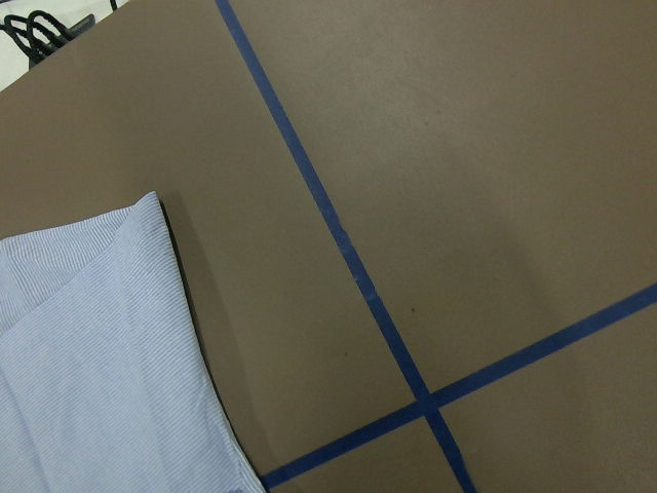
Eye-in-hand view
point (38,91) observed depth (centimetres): 42.0
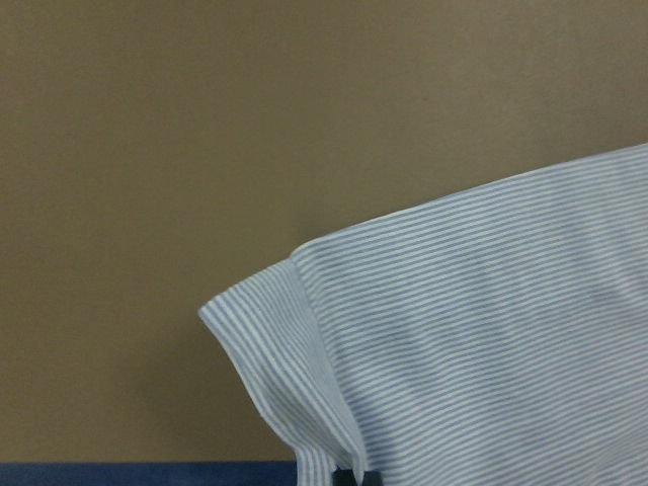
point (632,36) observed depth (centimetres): 22.3
